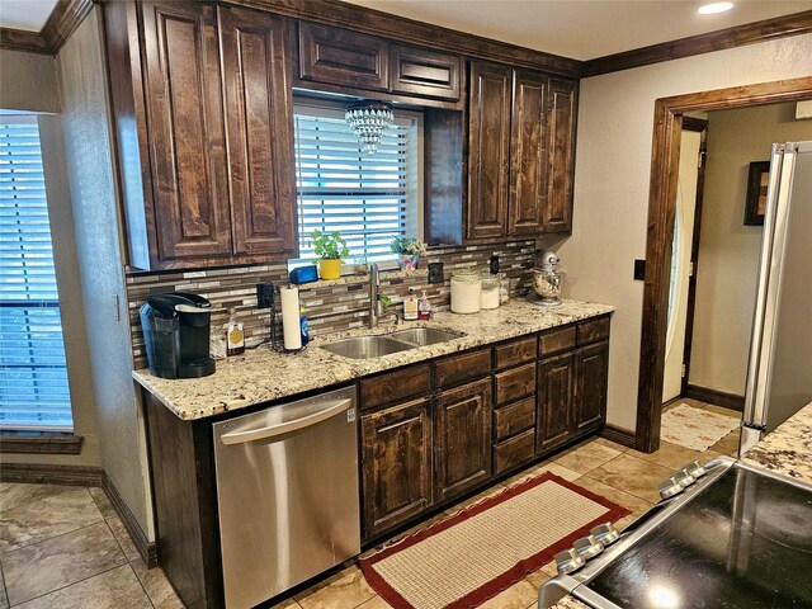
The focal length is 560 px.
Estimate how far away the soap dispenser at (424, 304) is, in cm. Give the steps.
Endpoints: (425, 290), (425, 320)
Real size: about 18.0 cm
Size in pixels = 320 - 290 = 30 px
Distance from the camera = focal length * real size / size in pixels = 560 * 18.0 / 30 = 336.0 cm
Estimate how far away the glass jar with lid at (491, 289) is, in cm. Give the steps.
Endpoints: (489, 273), (489, 309)
Real size: about 23.8 cm
Size in pixels = 309 - 273 = 36 px
Distance from the camera = focal length * real size / size in pixels = 560 * 23.8 / 36 = 370.2 cm
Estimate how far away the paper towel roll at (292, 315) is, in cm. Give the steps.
Endpoints: (289, 287), (293, 350)
Real size: about 29.7 cm
Size in pixels = sqrt((293 - 289)^2 + (350 - 287)^2) = 63 px
Distance from the camera = focal length * real size / size in pixels = 560 * 29.7 / 63 = 264.0 cm
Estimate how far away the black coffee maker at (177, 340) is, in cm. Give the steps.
Endpoints: (176, 291), (176, 379)
Real size: about 34.8 cm
Size in pixels = 379 - 291 = 88 px
Distance from the camera = focal length * real size / size in pixels = 560 * 34.8 / 88 = 221.5 cm
